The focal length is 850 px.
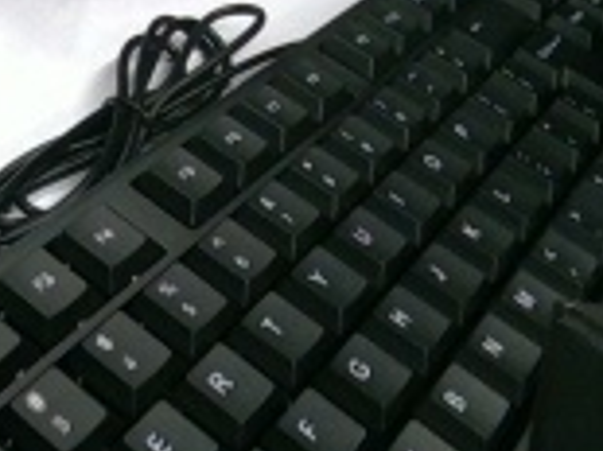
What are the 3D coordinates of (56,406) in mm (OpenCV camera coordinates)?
(-45, 33, 147)

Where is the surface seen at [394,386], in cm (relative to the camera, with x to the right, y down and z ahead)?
(1.8, 3.3, 17.6)

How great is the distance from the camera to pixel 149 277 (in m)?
0.18

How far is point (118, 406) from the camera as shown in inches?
6.11

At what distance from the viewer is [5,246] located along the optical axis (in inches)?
7.29

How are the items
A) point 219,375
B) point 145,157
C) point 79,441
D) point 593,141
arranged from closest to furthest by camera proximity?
point 79,441 → point 219,375 → point 145,157 → point 593,141

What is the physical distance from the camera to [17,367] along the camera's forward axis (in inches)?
6.01

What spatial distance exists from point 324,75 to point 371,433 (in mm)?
110

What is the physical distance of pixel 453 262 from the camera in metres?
0.21

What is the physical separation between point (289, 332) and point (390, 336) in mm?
23

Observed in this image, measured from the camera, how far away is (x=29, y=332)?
6.29 inches

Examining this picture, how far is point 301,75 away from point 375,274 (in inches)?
2.66

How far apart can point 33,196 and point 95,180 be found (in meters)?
0.02

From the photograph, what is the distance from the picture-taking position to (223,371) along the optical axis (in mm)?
165

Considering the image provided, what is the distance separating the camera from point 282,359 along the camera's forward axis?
172 mm

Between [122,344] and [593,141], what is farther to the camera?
[593,141]

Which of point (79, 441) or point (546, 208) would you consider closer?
point (79, 441)

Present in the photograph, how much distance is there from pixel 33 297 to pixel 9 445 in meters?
0.03

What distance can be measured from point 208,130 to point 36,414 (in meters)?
0.09

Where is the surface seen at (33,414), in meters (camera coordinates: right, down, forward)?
(-0.048, 0.034, 0.144)

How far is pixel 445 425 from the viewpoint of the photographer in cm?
17.6

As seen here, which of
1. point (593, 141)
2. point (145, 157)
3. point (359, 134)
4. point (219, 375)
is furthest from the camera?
point (593, 141)
